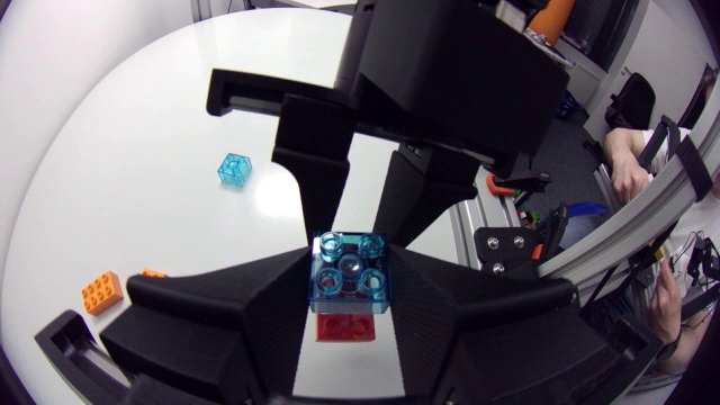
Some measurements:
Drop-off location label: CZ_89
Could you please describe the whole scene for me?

A black robotic gripper is positioned over a white curved-edge table with several toy building bricks in view. Some bricks lie on the table, and one is between the gripper's fingers. On the right there is metal framing, and part of a person with bare forearms can be seen.

What is the distance between the red brick located at (348, 326) and the spot at (291, 90), measured point to point, in m?

0.115 m

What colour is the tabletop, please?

The tabletop is white.

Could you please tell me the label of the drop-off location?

The drop-off location label is CZ_89.

